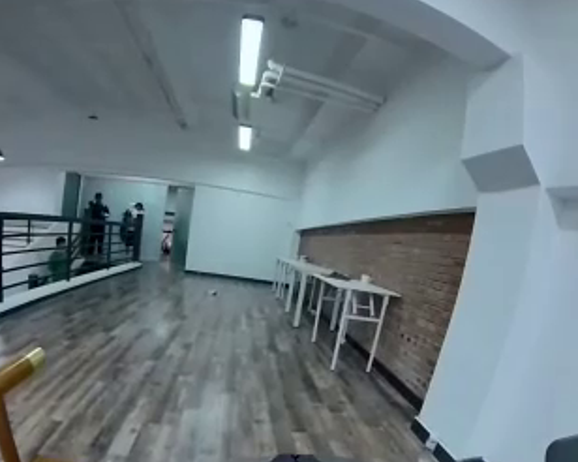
### How far is the point at <299, 59> to the point at <365, 198>? I need it in cm.
183

### How far is the point at <331, 85> to the point at <64, 367>? I need it in cm.
349

### How far is the point at <30, 329> to the point at <117, 301>? I need it in cm.
133

### Depth comparison between the point at <64, 367> and the point at <299, 59>: which is farther?
point at <299, 59>

